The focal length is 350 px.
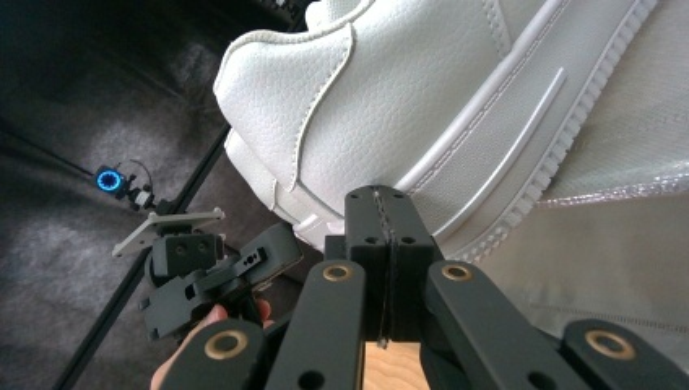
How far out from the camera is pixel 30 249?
39.66 inches

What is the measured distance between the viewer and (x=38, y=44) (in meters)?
1.061

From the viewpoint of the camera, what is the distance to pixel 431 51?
13.5 cm

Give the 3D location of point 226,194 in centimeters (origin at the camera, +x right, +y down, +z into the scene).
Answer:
(-41.8, -0.1, 126.1)

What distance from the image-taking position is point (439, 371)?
0.236 feet

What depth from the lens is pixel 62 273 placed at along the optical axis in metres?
1.036

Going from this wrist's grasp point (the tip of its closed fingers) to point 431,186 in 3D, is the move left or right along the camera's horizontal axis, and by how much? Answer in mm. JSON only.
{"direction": "right", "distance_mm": 25}

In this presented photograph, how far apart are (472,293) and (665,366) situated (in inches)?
1.09

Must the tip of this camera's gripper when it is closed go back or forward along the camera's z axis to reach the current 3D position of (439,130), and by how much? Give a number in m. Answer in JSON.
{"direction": "forward", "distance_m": 0.021}

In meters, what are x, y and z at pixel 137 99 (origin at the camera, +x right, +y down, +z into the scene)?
(-0.695, -0.319, 1.182)

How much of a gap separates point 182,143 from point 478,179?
1274 millimetres

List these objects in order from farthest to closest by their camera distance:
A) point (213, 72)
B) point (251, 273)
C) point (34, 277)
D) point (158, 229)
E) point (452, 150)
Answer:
1. point (213, 72)
2. point (34, 277)
3. point (158, 229)
4. point (251, 273)
5. point (452, 150)

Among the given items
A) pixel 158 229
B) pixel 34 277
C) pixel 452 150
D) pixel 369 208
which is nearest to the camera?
pixel 369 208

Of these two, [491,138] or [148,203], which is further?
[148,203]

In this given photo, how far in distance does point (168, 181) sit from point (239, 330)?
50.51 inches

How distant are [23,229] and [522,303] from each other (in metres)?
1.278

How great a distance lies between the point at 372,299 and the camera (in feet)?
0.279

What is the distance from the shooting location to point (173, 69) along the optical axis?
1.250m

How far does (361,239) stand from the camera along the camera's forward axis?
85 mm

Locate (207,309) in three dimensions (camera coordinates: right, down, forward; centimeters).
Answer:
(-9.7, 8.1, 24.9)

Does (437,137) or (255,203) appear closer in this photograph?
(437,137)

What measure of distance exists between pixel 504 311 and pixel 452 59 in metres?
0.105

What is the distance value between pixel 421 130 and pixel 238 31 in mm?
1458

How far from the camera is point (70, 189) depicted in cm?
106.8

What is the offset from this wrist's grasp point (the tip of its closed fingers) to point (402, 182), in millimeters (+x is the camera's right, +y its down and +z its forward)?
(14, -11, 27)

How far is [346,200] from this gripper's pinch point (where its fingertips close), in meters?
0.010
